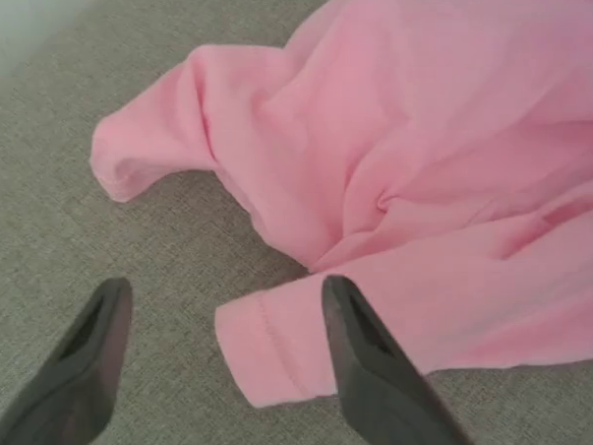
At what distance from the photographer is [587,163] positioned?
0.21 meters

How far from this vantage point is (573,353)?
0.623ft

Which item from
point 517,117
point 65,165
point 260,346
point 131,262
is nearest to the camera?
point 260,346

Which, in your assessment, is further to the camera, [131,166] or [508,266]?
[131,166]

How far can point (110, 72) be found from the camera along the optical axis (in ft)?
0.91

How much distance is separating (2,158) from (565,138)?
27.6 centimetres

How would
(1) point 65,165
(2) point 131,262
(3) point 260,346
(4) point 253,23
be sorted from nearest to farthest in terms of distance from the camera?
1. (3) point 260,346
2. (2) point 131,262
3. (1) point 65,165
4. (4) point 253,23

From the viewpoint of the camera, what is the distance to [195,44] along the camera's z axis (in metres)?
0.28

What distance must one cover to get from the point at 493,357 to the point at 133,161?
0.16 meters

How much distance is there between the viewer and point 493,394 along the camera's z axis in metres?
0.20

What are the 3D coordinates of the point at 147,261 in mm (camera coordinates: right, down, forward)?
(-69, 18, 218)

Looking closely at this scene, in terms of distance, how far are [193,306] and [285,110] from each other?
92 mm

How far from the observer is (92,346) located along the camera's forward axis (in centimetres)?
7.9

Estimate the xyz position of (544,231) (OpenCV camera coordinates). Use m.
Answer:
(0.090, 0.004, 0.188)

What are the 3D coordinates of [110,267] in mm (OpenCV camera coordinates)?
(-86, 21, 217)

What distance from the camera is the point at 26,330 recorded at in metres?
0.20

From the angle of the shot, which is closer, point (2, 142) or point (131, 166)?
point (131, 166)

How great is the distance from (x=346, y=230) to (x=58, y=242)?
137 millimetres

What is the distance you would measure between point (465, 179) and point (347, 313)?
0.432 ft

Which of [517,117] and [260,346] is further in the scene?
[517,117]

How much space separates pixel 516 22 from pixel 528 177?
0.201ft

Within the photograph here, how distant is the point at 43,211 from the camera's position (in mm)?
233

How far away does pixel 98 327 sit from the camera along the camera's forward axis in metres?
0.08
